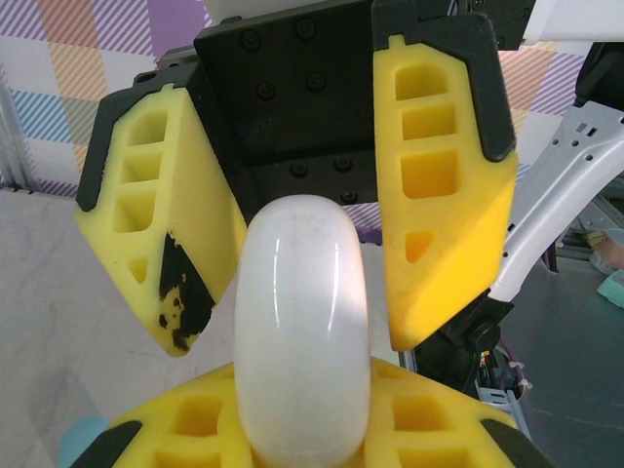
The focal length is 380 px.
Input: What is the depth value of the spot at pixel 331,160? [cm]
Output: 13.4 centimetres
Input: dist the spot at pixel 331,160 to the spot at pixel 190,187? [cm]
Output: 5.7 centimetres
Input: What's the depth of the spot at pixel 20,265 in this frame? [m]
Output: 0.548 metres
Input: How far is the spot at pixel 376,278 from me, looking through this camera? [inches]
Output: 24.3 inches
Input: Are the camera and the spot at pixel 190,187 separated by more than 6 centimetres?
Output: yes
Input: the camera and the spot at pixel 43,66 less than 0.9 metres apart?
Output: yes
